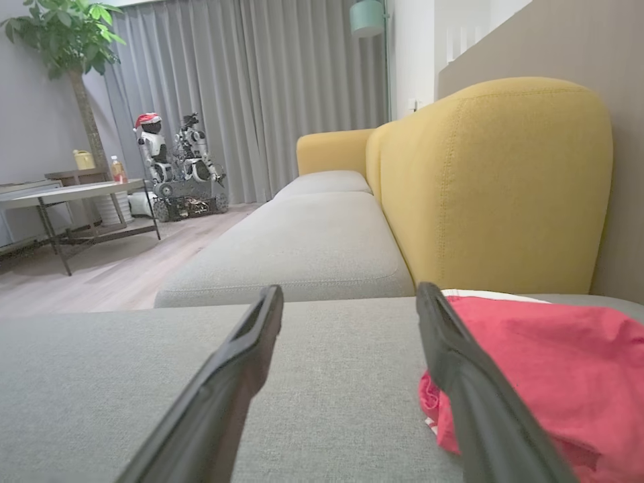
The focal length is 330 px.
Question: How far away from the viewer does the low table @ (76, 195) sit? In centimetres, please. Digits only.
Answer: 199.4

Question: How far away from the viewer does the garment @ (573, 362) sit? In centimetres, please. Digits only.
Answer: 21.0

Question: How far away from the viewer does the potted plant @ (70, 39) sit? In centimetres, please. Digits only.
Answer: 284.0

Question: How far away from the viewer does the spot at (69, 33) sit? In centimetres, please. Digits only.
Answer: 281.2

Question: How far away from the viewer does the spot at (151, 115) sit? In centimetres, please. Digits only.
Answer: 363.7

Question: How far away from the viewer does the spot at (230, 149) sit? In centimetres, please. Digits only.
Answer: 387.8

